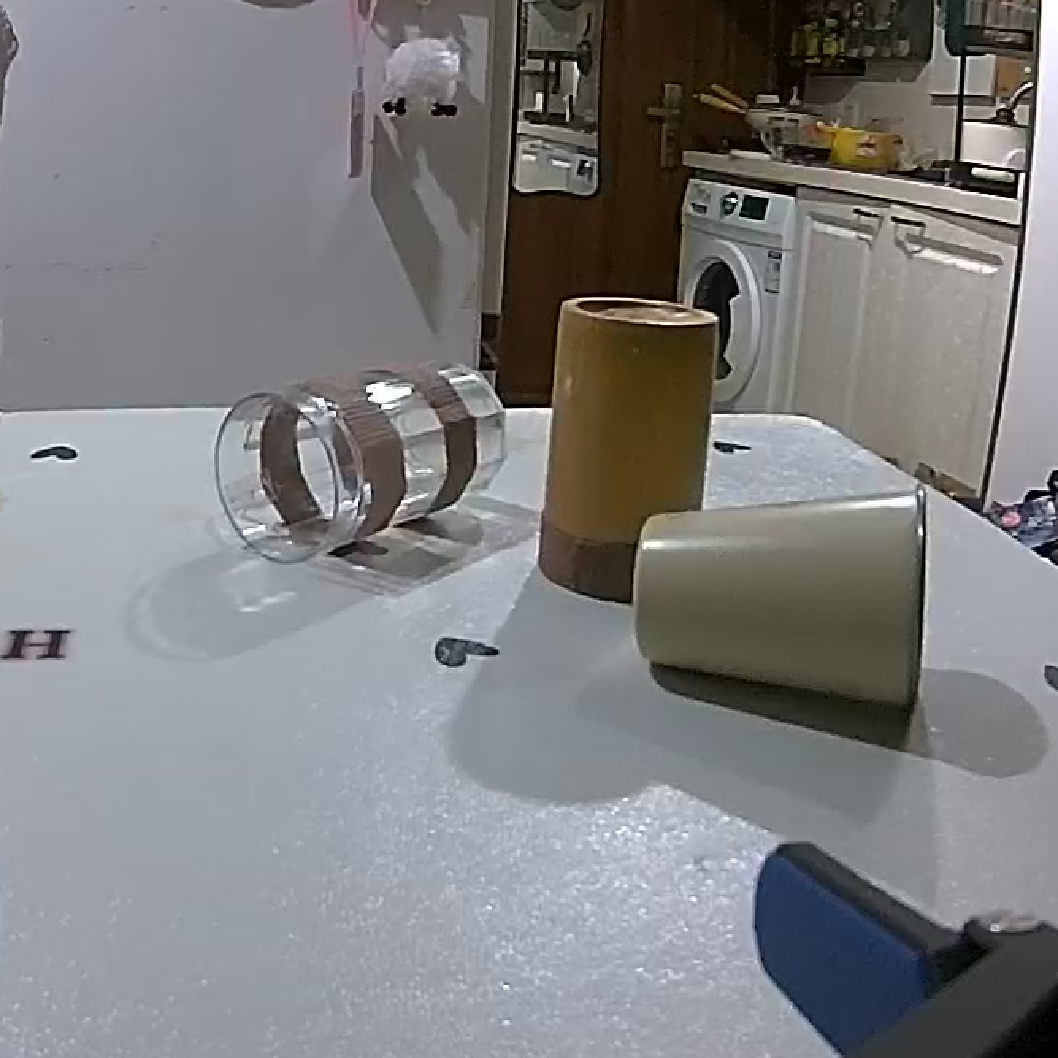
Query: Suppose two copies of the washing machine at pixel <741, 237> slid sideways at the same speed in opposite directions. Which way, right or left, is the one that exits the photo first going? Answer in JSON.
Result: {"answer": "right"}
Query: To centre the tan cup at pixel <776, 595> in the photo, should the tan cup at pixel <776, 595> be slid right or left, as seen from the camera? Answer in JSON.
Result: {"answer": "left"}
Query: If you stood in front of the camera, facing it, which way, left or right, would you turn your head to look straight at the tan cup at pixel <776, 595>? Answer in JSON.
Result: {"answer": "left"}
